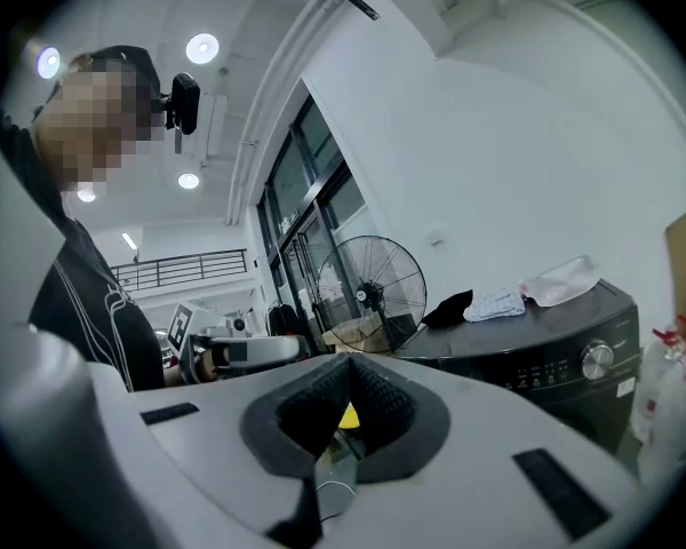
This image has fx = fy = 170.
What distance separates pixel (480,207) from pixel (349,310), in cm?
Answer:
184.2 cm
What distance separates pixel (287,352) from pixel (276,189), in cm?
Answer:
453.0 cm
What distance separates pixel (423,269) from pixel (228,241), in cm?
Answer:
549.2 cm
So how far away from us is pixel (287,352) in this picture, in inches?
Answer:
6.4 in
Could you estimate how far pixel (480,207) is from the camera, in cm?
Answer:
78.9 cm
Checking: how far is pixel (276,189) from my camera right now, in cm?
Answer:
382.6 cm
